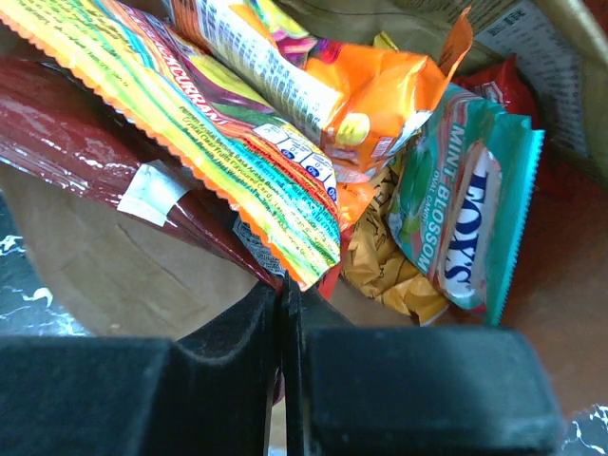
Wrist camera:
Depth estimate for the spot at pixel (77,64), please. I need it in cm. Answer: 8.8 cm.
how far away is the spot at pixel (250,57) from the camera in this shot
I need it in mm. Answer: 128 mm.
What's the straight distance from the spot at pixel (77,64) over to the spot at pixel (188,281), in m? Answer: 0.150 m.
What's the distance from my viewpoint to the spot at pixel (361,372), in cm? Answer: 3.4 cm.
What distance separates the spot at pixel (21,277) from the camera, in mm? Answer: 254 mm.
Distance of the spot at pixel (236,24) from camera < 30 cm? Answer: Yes.
